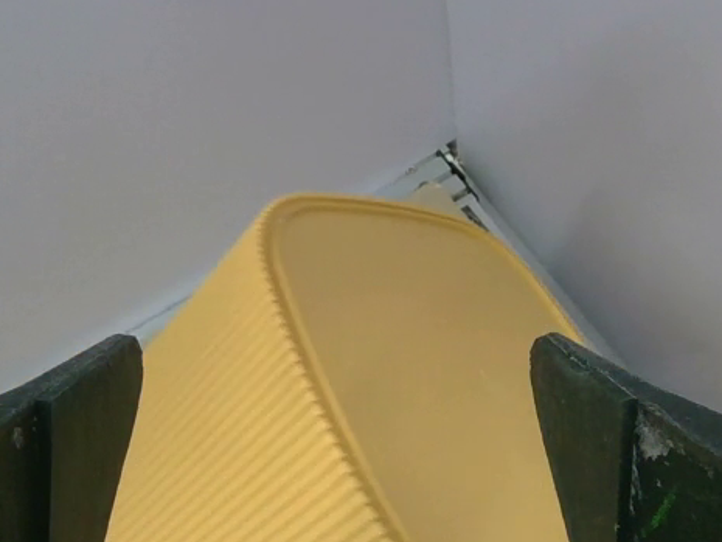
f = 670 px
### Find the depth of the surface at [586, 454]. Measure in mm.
119

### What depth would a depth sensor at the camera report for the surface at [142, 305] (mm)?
678

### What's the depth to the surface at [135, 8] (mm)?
455

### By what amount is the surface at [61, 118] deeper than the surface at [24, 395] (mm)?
386

